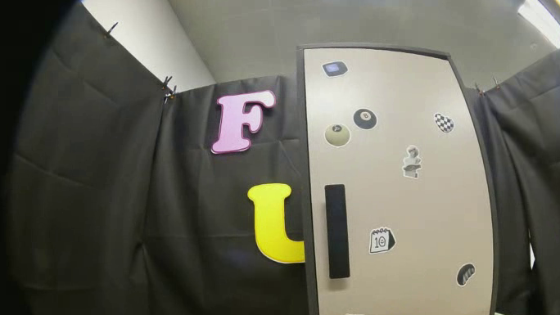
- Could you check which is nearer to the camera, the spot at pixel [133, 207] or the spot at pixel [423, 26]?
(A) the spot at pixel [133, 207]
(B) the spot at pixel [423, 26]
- A
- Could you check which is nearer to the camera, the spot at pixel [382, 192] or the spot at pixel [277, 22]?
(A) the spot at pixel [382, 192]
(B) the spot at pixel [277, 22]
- A
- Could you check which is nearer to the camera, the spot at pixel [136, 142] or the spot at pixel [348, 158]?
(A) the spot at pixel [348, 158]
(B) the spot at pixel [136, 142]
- A
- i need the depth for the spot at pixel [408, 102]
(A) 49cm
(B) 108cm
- A
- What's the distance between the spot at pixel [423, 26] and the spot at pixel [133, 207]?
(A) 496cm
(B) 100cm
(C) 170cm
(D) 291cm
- D
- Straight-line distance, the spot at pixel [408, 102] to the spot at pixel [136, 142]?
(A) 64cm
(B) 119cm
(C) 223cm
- B
